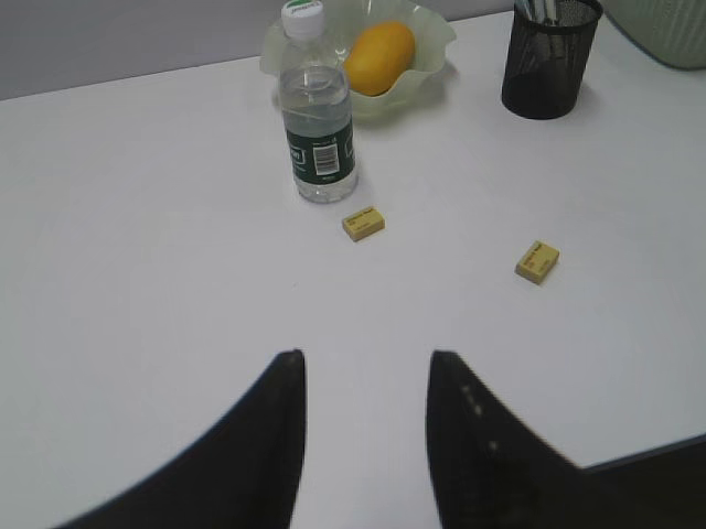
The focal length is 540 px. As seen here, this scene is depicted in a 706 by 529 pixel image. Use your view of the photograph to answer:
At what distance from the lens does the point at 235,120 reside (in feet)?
1.978

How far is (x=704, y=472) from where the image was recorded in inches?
13.40

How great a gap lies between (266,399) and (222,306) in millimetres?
347

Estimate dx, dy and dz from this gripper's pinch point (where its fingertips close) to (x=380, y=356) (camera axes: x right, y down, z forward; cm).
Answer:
(1.7, 4.7, 27.1)

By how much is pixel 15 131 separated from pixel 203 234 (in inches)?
11.73

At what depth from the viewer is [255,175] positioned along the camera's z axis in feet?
1.760

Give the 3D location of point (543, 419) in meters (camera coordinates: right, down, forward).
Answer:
(0.123, 0.112, 0.354)

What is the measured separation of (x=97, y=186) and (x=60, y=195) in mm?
35

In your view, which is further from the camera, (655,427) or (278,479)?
(655,427)

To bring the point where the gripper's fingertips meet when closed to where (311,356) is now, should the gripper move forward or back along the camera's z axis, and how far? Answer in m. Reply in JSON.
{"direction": "forward", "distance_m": 0.274}

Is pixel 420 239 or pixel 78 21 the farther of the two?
pixel 78 21

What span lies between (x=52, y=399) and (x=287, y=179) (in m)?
0.270

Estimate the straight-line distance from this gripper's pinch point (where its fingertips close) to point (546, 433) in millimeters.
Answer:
272

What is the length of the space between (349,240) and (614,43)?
1.478 feet

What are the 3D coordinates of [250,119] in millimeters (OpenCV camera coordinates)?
(-114, -142, 603)

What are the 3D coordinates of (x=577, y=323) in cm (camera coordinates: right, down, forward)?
(16.5, 5.6, 40.2)

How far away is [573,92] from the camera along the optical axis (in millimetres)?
556

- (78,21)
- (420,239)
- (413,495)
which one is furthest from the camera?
(78,21)

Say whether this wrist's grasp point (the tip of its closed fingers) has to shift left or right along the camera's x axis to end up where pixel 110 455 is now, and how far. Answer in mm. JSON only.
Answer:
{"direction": "left", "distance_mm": 159}

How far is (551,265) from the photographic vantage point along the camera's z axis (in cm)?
43.0

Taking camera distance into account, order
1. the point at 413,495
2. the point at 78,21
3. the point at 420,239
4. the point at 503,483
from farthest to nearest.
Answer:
the point at 78,21, the point at 420,239, the point at 413,495, the point at 503,483

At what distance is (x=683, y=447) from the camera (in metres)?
0.350

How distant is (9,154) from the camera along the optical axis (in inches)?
22.95

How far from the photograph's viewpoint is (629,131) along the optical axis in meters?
0.550

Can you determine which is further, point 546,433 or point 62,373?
point 62,373

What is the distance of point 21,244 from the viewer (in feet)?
1.605

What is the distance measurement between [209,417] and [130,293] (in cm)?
13.7
